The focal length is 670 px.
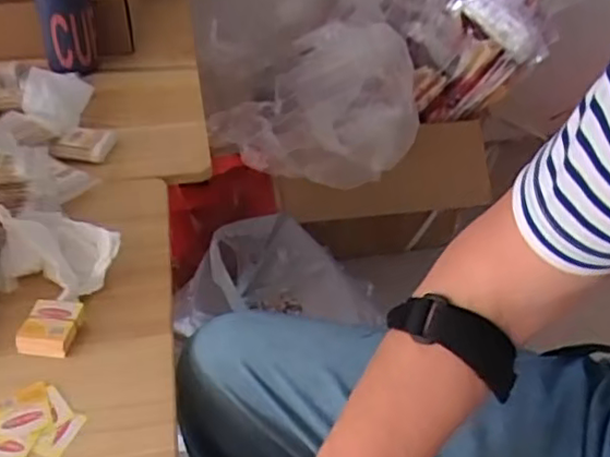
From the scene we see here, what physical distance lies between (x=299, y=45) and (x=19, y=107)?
500mm

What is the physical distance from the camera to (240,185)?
1193 mm

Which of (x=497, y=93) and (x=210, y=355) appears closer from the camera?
(x=210, y=355)

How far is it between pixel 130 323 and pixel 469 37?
87.0cm

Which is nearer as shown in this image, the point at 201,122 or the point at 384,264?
the point at 201,122

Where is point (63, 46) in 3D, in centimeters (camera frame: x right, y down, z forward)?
(-31.8, -24.0, 88.7)

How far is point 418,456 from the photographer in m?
0.362

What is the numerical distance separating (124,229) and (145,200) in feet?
0.163

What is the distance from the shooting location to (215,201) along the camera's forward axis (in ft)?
3.920

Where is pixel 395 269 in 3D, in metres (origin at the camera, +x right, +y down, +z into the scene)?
(0.181, 0.083, 1.337)

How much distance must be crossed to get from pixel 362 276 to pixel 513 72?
473 millimetres

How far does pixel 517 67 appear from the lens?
117.2 cm

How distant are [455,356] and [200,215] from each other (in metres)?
0.883

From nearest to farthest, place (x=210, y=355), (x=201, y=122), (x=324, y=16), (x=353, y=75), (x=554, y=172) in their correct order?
(x=554, y=172) < (x=210, y=355) < (x=201, y=122) < (x=353, y=75) < (x=324, y=16)

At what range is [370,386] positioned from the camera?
1.231 feet

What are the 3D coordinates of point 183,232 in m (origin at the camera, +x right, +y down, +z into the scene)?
(-0.217, 0.008, 1.204)

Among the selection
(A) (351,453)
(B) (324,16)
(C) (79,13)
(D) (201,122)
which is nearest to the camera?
(A) (351,453)

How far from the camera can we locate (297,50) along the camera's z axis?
1.153 metres

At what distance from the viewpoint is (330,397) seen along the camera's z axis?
51.6cm

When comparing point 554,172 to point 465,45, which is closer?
point 554,172

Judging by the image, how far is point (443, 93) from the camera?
120.4 centimetres

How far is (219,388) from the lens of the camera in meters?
0.541

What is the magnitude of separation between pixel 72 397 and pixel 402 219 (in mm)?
889
